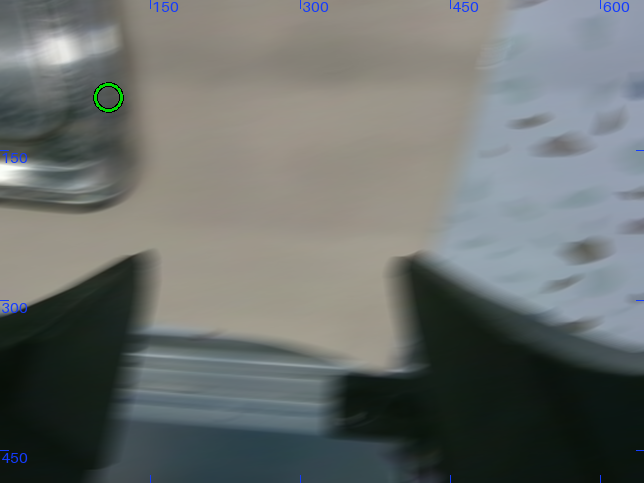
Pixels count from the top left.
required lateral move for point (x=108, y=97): left
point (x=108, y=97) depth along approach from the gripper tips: 108 millimeters
